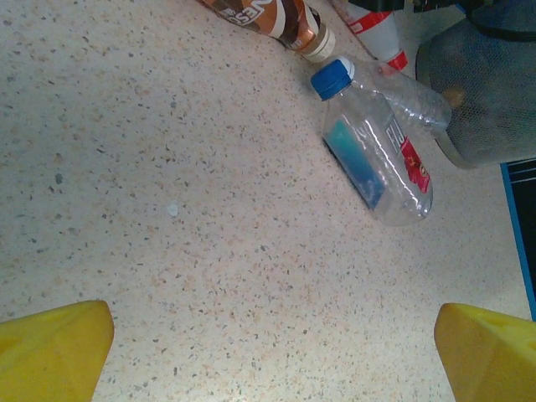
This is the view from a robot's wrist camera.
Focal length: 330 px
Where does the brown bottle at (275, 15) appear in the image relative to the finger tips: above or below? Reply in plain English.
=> In the image, the brown bottle at (275, 15) is above the finger tips.
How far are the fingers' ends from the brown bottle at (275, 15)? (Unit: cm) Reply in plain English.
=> The distance separating the brown bottle at (275, 15) from the fingertips is 22.8 cm.
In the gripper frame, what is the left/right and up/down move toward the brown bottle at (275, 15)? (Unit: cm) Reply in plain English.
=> Aligning the claw with the brown bottle at (275, 15) in the gripper frame takes 0.1 cm right and 8.6 cm up.
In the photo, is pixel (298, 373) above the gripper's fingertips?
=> No.
